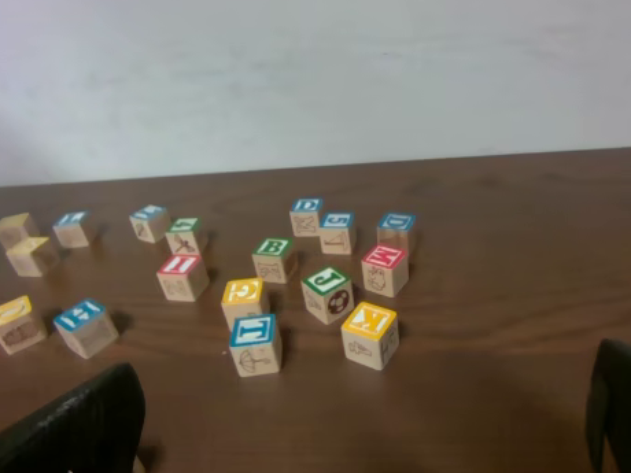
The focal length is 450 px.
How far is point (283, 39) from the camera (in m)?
0.551
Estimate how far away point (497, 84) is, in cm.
55.9
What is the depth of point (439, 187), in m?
0.538
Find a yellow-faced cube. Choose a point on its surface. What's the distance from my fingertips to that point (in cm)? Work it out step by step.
Where the fingertips would meet: pixel (352, 393), depth ≈ 9.5 cm
Yellow-faced cube: pixel (18, 326), depth ≈ 35.9 cm
Forward = object depth - fingertip depth = 35.9 - 9.5 = 26.4 cm
Right of the fingertips ≈ -27.3 cm
Down from the fingertips ≈ 4.5 cm
Distance = √(forward² + right² + down²) = √(26.4² + (-27.3)² + 4.5²) = 38.2 cm
